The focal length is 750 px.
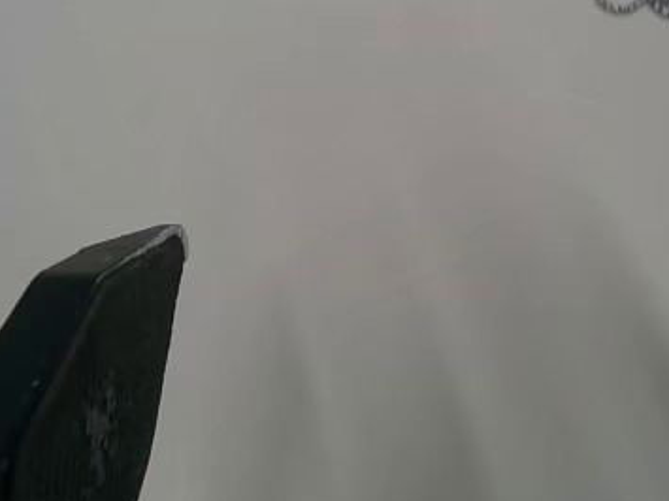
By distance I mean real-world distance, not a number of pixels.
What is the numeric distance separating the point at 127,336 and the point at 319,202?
0.103m

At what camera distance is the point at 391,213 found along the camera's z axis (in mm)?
178

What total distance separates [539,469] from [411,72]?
0.347ft

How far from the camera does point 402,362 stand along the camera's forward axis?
6.38 inches

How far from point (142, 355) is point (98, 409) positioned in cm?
1.5

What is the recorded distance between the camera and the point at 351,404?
0.520 feet

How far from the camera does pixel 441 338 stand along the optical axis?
0.164 metres

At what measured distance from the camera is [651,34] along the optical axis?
0.659 ft

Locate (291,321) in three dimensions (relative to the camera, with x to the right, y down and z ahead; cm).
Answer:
(-0.9, 1.5, 16.7)

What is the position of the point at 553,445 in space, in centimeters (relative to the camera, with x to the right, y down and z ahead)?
(4.4, 3.9, 15.0)

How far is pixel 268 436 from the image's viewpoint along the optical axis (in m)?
0.156

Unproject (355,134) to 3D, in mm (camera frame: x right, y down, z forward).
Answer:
(5, -30, 190)

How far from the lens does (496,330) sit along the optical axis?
16.3 cm

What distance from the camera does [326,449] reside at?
15.5 cm

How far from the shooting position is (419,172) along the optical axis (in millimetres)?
183

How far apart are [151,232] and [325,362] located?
0.237 ft
